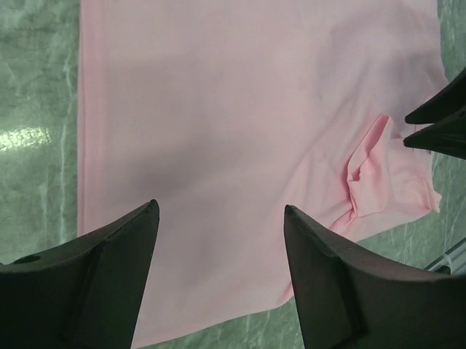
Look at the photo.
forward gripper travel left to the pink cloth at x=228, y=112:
15.9cm
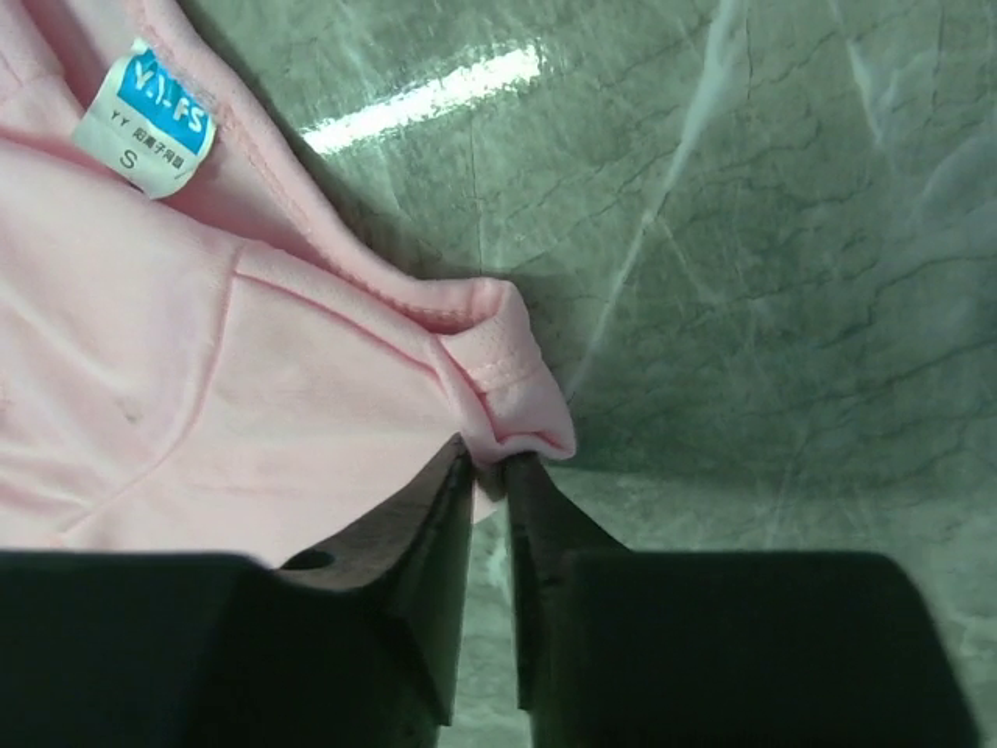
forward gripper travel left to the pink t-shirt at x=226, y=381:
2.2cm
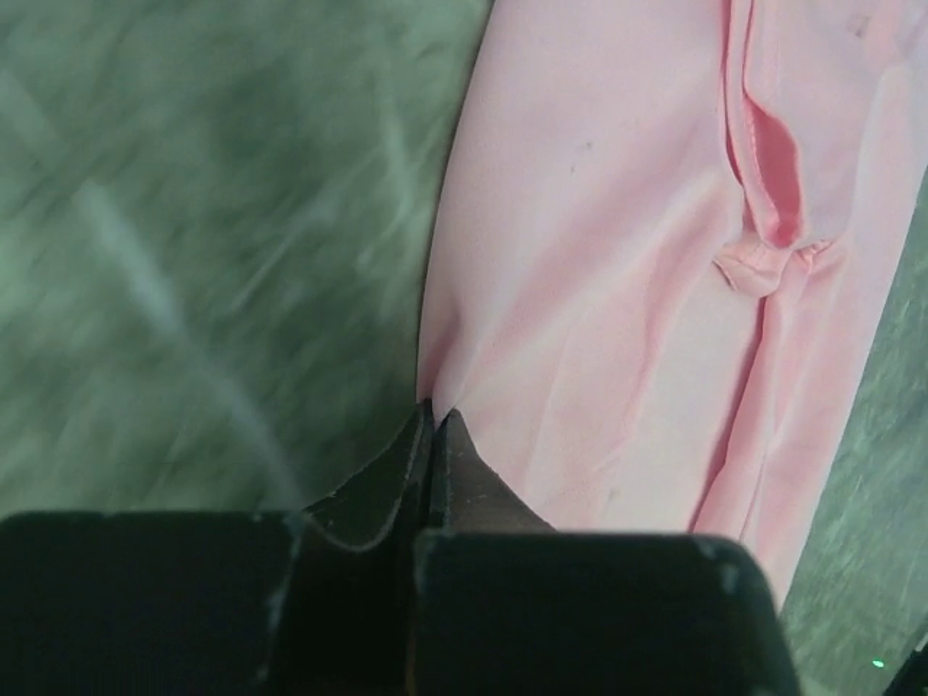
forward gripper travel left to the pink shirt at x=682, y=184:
8.1cm
